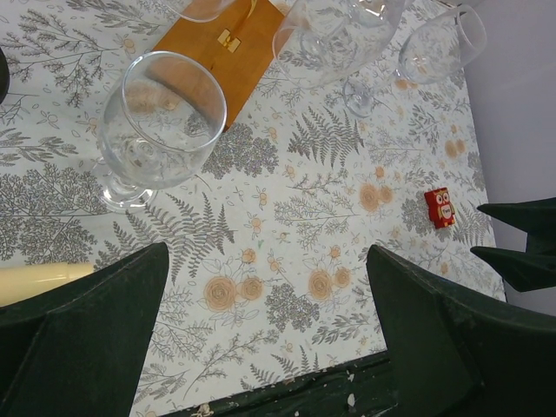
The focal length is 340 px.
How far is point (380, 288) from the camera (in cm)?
13.2
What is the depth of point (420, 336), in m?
0.098
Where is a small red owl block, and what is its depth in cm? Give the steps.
Location: (440, 208)
Opposite edges: (435, 190), (445, 226)
Apparent span = sqrt((445 - 435)^2 + (226 - 190)^2) = 37 px
True span ≈ 6.7 cm
Depth = focal length * true span / apparent span = 340 * 6.7 / 37 = 61.6 cm
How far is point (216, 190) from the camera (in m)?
0.414
